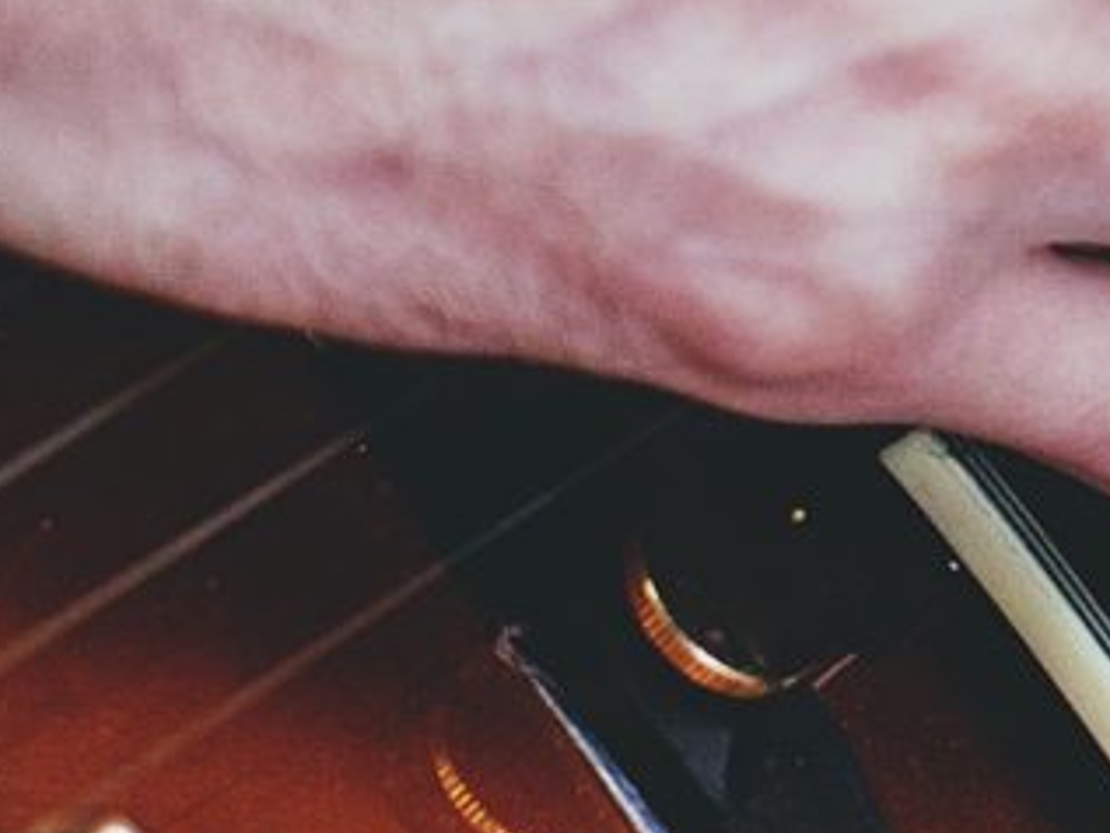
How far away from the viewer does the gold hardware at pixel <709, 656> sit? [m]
~0.277 m.

